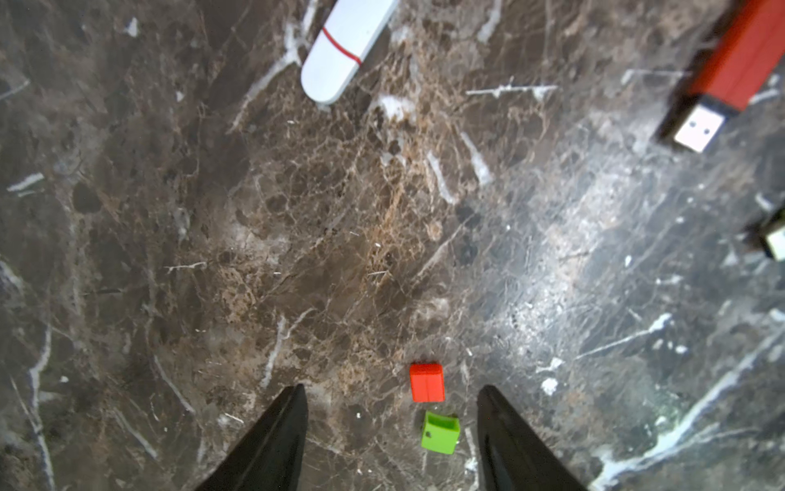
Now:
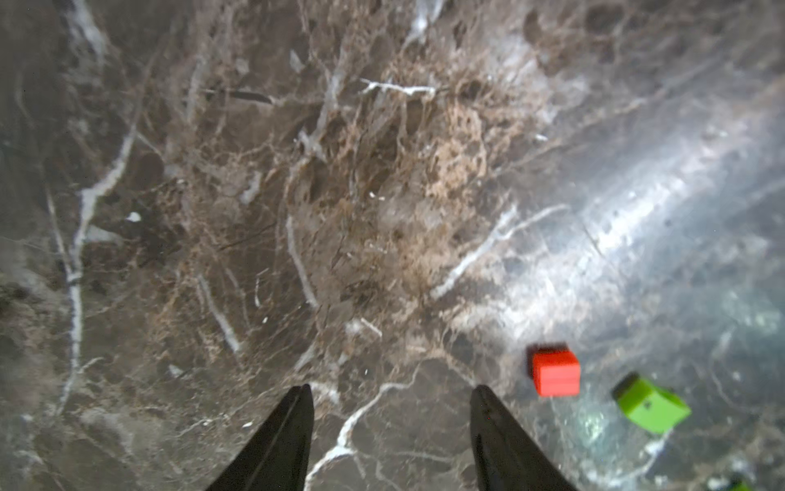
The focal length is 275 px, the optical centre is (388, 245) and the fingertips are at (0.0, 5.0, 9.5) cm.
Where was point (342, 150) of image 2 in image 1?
[169, 308]
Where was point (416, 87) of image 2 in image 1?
[195, 263]
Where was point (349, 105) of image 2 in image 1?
[163, 282]
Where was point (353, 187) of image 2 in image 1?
[184, 328]
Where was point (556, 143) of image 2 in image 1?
[287, 274]
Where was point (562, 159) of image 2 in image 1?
[295, 282]
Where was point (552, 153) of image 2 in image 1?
[288, 280]
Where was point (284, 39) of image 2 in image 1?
[115, 256]
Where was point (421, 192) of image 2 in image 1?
[224, 321]
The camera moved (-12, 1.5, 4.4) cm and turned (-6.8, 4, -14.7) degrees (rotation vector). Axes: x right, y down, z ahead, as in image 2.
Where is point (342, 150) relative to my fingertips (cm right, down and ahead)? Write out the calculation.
Same point in image 1: (169, 308)
Lens distortion: small
Corrected for the turn = (169, 308) rotated by (6.8, -4, 14.7) degrees = (133, 215)
Shift in x = 133 - 342 = -209 px
Pixels from centre = 133 - 388 = -255 px
Depth = (focal length × move right - pixels from centre × move ahead) / shift = (275 × (-12) - (-255) × 4.4) / (-209) = (-3300 - (-1122)) / (-209) = -2178 / (-209) = 10.4 cm
Right of the camera ≈ -1.7 cm
Down from the camera ≈ -3.4 cm
Offset = (right, down, depth) - fingertips = (-1.7, -3.4, 10.4) - (0.0, 5.0, 9.5) = (-1.7, -8.4, 0.9) cm
Would closing now pinch that exact spot? no
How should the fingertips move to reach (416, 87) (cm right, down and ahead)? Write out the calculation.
Same point in image 1: (195, 263)
Lens distortion: small
Corrected for the turn = (195, 263) rotated by (6.8, -4, 14.7) degrees = (169, 175)
Shift in x = 169 - 416 = -247 px
Pixels from centre = 169 - 388 = -219 px
Depth = (focal length × move right - pixels from centre × move ahead) / shift = (275 × (-12) - (-219) × 4.4) / (-247) = (-3300 - (-963.6)) / (-247) = -2336.4 / (-247) = 9.5 cm
Right of the camera ≈ 0.9 cm
Down from the camera ≈ -5.1 cm
Offset = (right, down, depth) - fingertips = (0.9, -5.1, 9.5) - (0.0, 5.0, 9.5) = (0.9, -10.1, 0.0) cm
Would closing now pinch that exact spot? no
